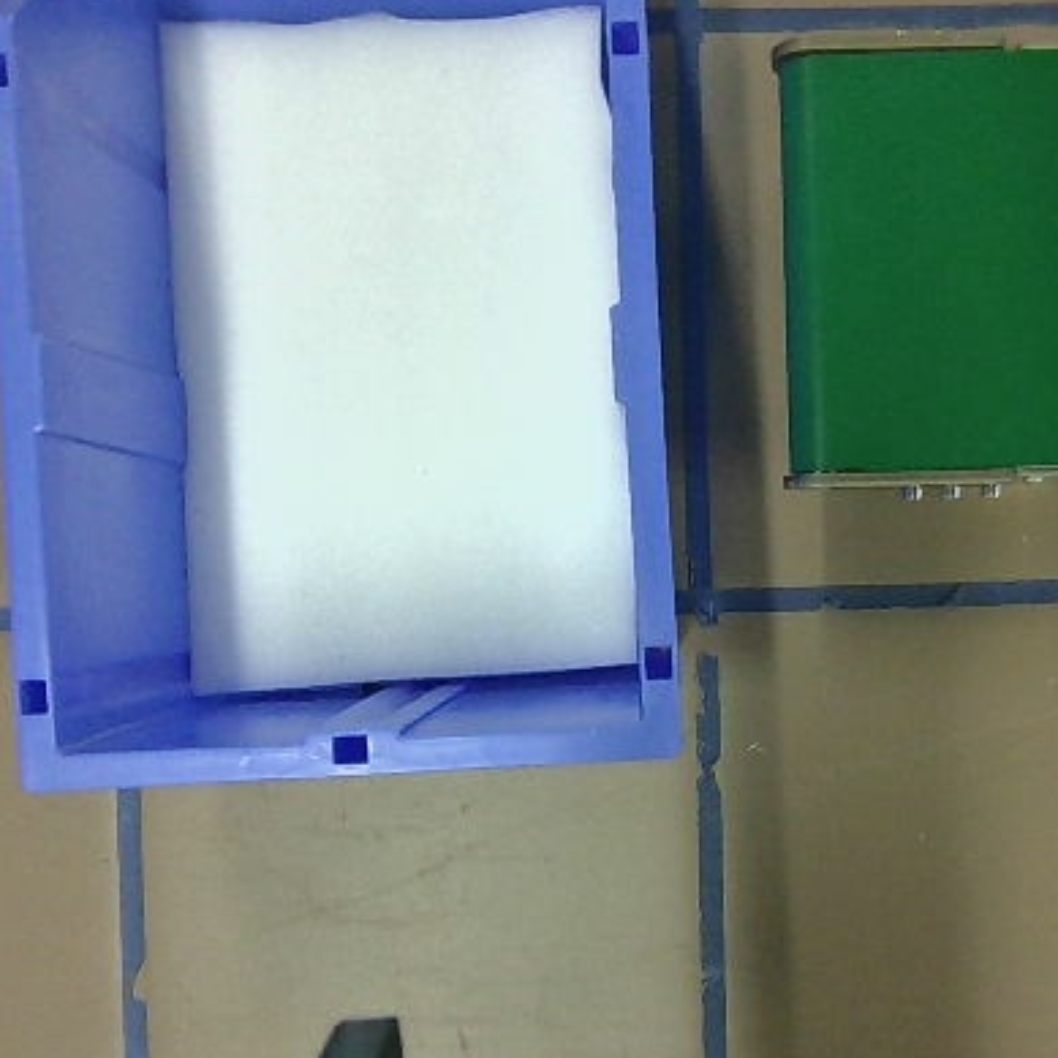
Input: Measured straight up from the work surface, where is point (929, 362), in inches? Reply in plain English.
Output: Its height is 2.9 inches.
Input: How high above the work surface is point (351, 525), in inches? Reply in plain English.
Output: It's 1.4 inches up.
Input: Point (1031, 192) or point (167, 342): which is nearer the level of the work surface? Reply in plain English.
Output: Point (167, 342) is lower.
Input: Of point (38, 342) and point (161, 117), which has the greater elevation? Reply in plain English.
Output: It's point (38, 342).
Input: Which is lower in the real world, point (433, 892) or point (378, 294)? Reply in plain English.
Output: It's point (433, 892).
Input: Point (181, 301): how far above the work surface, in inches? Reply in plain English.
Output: It's 1.4 inches up.
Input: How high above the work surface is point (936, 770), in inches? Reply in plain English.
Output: It's 0.0 inches up.
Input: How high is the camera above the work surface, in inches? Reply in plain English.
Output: The camera is at 20.6 inches.
